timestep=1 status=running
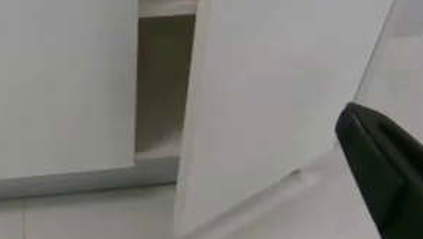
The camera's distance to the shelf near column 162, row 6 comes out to 27.5 inches.
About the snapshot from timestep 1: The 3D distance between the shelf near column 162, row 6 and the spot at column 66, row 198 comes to 15.7 inches.
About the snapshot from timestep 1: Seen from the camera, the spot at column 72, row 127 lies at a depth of 29.5 inches.
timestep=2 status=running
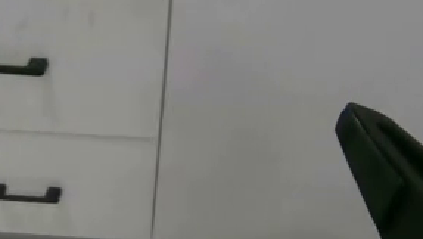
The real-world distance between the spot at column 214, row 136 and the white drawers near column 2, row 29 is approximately 10.9 inches.
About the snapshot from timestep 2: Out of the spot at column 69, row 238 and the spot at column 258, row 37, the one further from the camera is the spot at column 69, row 238.
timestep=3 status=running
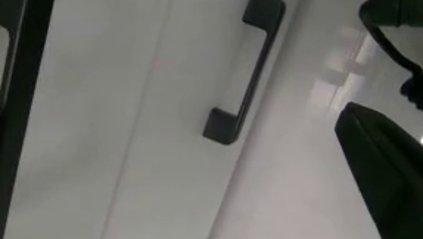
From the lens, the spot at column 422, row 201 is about 3.9 inches away.
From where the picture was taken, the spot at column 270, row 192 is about 20.1 inches away.
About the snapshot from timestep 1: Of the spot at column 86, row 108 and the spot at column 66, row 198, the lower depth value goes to the spot at column 86, row 108.
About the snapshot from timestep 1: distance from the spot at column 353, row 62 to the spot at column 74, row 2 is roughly 17.6 inches
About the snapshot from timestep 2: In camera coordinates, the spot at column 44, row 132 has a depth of 22.9 inches.
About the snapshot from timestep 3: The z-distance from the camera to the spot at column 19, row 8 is 4.6 inches.
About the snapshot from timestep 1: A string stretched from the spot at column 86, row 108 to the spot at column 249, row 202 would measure 14.4 inches.
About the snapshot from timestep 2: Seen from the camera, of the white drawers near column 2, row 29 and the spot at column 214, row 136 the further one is the spot at column 214, row 136.
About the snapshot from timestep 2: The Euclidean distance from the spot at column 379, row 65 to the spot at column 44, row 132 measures 15.4 inches.
